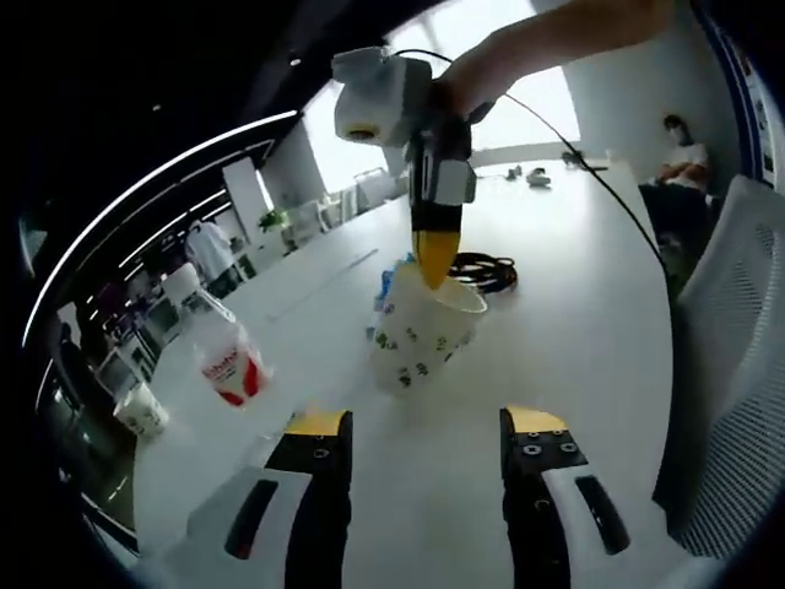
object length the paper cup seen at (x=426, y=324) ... 0.086 meters.
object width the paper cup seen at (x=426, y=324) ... 0.054 meters.
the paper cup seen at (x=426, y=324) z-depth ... 0.151 meters.
